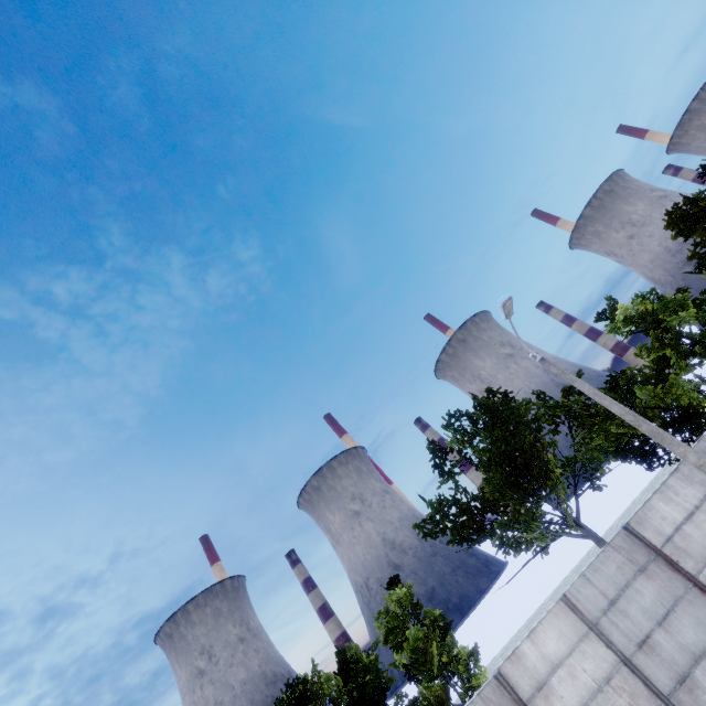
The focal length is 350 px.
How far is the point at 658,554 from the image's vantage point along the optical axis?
1027 cm

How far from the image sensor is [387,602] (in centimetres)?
1537

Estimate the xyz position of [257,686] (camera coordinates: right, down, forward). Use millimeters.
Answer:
(-21456, 75034, 79375)

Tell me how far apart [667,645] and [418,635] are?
9.17 m

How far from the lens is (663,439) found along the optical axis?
33.6ft

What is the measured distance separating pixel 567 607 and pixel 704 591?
349 cm

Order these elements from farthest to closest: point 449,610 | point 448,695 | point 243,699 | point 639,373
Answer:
point 243,699
point 449,610
point 639,373
point 448,695

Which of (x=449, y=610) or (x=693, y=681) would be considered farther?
(x=449, y=610)

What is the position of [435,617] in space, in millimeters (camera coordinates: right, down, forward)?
(3629, 11665, 15586)

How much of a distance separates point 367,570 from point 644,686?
264 ft

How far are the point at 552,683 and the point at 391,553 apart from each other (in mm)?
76951

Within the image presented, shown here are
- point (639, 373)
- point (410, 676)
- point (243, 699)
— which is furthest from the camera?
point (243, 699)

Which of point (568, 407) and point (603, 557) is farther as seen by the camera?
point (568, 407)

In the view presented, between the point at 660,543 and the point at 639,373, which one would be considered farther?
the point at 639,373

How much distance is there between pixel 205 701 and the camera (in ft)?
256

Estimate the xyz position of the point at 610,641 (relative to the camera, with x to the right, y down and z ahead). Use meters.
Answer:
(7.15, 8.01, 9.80)

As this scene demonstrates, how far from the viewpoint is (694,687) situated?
8.99 m

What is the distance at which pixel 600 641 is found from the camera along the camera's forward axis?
9898 mm

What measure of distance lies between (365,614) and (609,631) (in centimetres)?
8476

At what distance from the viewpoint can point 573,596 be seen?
10.5 metres

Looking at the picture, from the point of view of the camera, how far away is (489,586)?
6956 cm

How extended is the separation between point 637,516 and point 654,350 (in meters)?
7.20

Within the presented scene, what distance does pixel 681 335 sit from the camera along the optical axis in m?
14.2
